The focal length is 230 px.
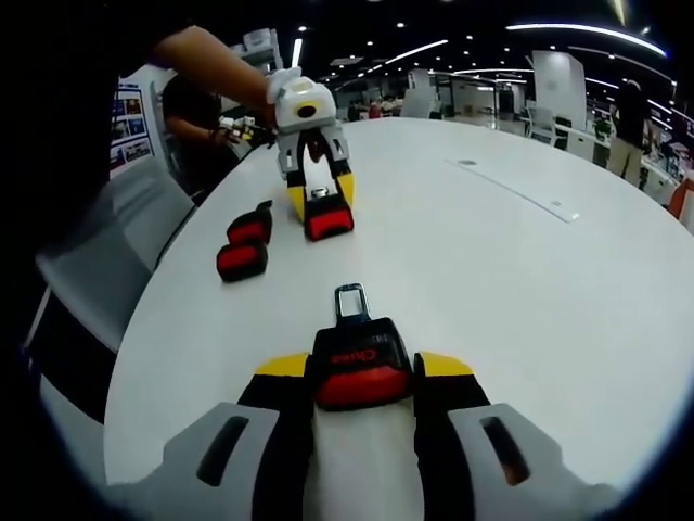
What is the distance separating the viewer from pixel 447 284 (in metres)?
0.168

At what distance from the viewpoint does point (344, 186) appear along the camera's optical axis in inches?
10.83

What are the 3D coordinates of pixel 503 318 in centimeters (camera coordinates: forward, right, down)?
(13.1, 10.4, 4.4)

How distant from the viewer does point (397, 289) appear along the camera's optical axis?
0.570ft

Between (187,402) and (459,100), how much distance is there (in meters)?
6.520

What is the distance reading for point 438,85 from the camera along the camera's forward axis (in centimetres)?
433.8

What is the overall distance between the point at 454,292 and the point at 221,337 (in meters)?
0.188

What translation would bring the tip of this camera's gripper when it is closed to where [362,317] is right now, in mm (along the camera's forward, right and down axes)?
(20, 2, -22)

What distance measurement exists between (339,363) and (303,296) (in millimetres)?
91

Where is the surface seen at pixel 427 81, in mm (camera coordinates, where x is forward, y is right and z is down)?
(4296, 1832, -4320)

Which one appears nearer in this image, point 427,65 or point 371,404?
point 371,404

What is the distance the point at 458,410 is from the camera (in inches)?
2.22

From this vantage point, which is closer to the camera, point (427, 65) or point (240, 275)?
point (240, 275)

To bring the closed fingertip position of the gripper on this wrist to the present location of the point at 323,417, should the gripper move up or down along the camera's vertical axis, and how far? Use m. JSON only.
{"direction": "down", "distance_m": 0.027}

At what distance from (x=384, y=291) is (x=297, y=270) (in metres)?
0.087

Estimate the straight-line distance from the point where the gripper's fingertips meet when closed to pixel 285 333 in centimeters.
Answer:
6.1

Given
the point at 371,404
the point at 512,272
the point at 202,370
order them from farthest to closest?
the point at 512,272
the point at 202,370
the point at 371,404

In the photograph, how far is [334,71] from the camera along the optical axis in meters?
4.377

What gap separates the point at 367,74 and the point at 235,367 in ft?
21.096

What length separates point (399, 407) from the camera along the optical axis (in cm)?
10.1

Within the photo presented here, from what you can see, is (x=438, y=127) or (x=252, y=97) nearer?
(x=252, y=97)

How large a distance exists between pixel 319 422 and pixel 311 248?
0.174 metres

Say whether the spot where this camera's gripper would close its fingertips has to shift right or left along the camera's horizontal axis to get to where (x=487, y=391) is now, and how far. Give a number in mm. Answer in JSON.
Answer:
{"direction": "right", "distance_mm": 70}

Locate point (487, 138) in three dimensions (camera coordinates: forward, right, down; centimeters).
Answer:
(61.8, 45.8, -40.3)

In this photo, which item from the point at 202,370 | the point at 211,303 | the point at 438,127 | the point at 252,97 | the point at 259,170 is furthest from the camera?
the point at 438,127

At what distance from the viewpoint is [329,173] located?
1.558 ft

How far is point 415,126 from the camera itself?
86.8 cm
